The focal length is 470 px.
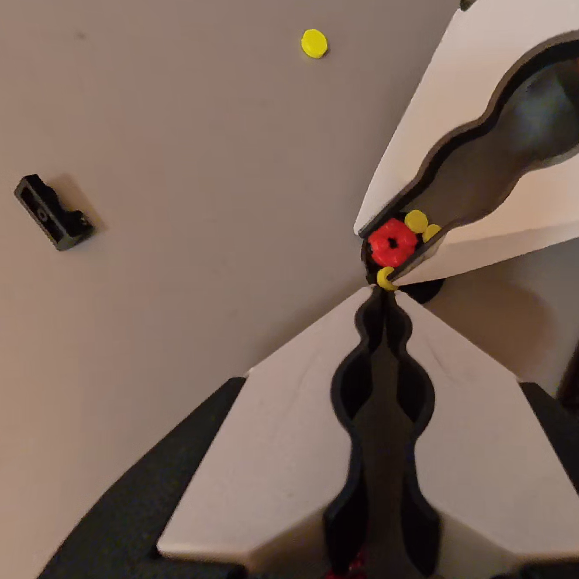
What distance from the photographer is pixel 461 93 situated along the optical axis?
120 mm

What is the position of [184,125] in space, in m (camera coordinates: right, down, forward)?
(-0.026, -0.044, 0.147)

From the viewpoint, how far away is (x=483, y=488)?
0.214ft

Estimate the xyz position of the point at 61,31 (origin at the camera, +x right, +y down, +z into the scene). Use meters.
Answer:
(-0.053, -0.063, 0.142)

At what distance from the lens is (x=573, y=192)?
110 millimetres

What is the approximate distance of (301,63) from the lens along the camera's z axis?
0.161 meters

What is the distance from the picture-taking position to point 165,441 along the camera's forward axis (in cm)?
8.5

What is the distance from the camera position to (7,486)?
4.73 inches

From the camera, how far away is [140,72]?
5.74 inches

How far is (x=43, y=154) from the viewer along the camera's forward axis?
0.136m

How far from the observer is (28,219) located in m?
0.132
